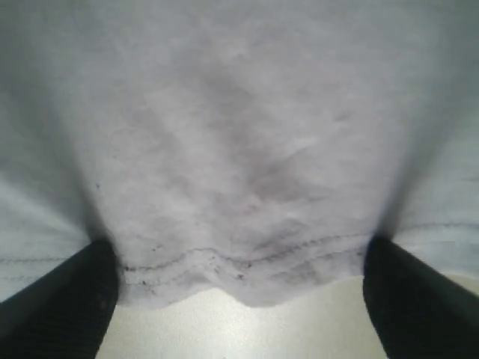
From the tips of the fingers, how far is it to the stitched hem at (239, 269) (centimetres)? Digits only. 0.2
